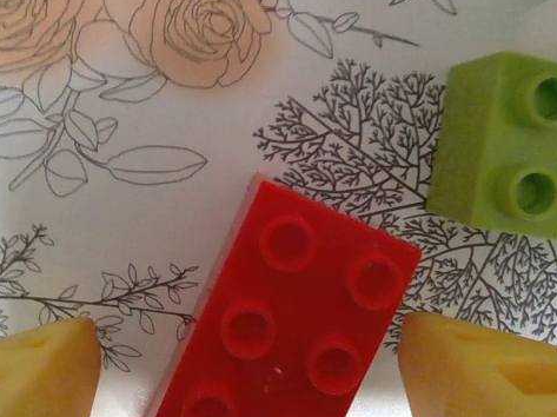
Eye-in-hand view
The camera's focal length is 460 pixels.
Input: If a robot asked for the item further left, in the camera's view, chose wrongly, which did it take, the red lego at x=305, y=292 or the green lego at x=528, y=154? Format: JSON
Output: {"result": "the green lego"}
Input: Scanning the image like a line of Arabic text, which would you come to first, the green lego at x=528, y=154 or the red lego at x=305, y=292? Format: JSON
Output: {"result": "the green lego"}
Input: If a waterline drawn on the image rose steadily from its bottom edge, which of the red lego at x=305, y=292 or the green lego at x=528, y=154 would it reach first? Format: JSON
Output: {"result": "the red lego"}
